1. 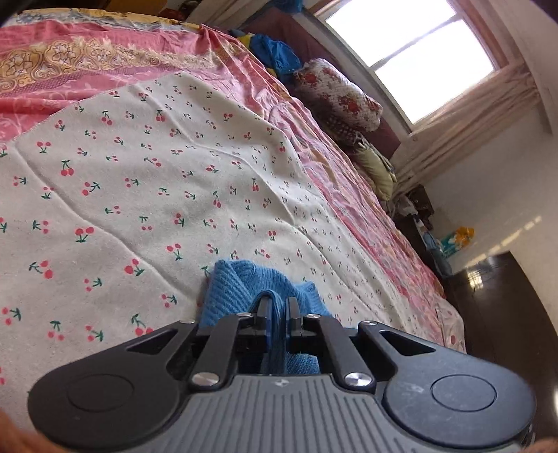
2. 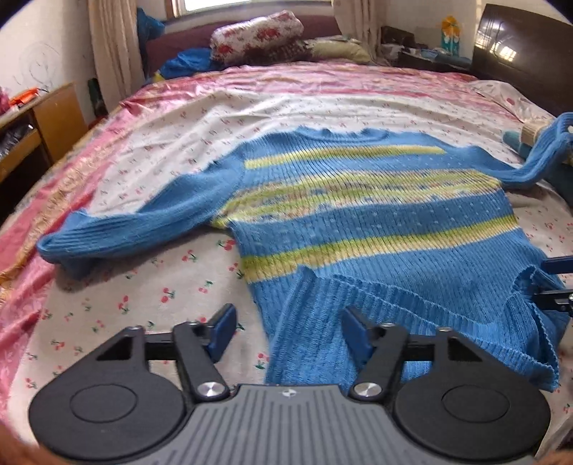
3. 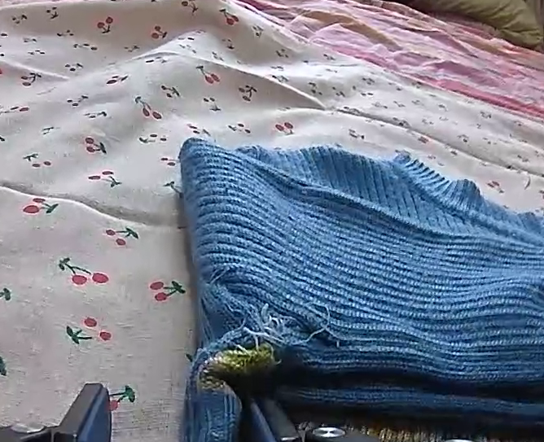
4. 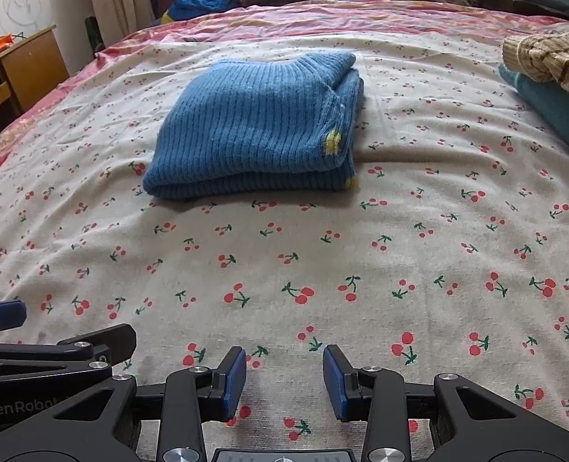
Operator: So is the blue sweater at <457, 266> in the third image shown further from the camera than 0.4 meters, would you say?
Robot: no
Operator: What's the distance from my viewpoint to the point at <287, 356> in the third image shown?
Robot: The depth of the point at <287, 356> in the third image shown is 0.17 meters.
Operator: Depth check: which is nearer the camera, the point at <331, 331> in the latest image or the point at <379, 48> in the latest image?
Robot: Between the point at <379, 48> in the latest image and the point at <331, 331> in the latest image, the nearer to the camera turns out to be the point at <331, 331> in the latest image.
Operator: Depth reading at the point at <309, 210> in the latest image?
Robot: Looking through the camera, the point at <309, 210> in the latest image is about 0.25 meters away.
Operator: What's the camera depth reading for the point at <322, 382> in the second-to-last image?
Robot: The range from the camera to the point at <322, 382> in the second-to-last image is 0.17 meters.
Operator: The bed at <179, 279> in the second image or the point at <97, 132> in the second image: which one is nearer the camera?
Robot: The bed at <179, 279> in the second image and the point at <97, 132> in the second image differ in depth, and the closer of them is the bed at <179, 279> in the second image.
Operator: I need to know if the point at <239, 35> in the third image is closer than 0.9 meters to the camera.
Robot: yes
